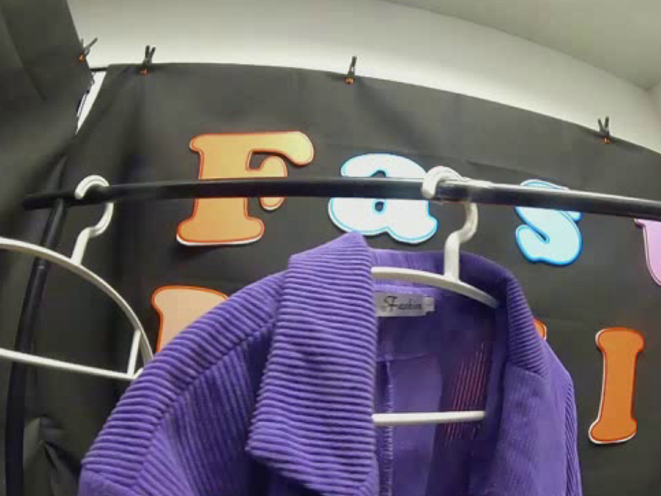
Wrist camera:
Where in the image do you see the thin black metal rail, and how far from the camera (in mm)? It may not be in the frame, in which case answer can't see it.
(572, 204), 284 millimetres
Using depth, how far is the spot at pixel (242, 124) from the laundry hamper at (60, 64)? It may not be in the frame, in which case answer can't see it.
can't see it
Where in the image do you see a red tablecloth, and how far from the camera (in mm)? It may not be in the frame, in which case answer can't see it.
can't see it
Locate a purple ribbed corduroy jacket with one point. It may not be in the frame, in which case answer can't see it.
(340, 489)
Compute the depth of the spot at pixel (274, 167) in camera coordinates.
880 millimetres
